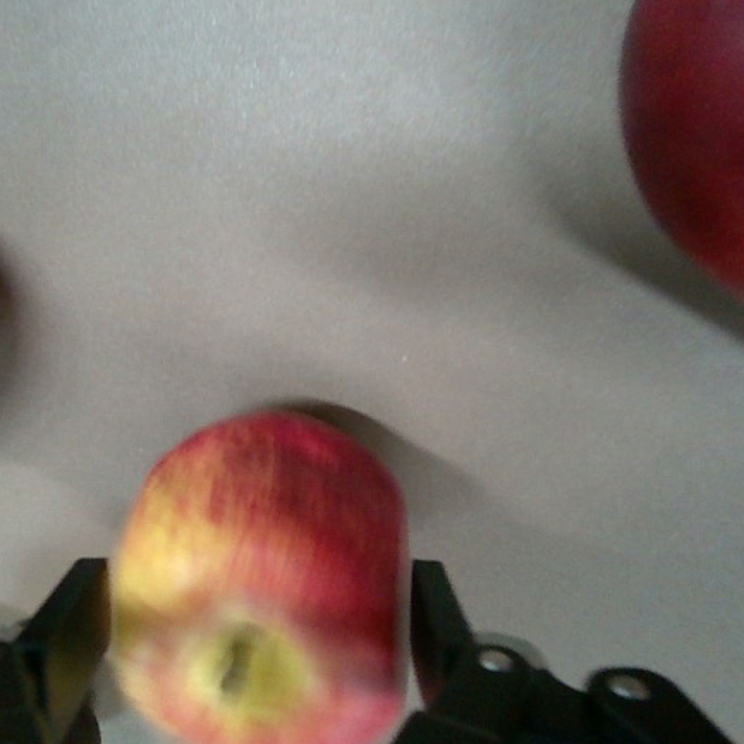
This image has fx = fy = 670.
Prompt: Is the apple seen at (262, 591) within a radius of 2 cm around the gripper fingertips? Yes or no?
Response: no

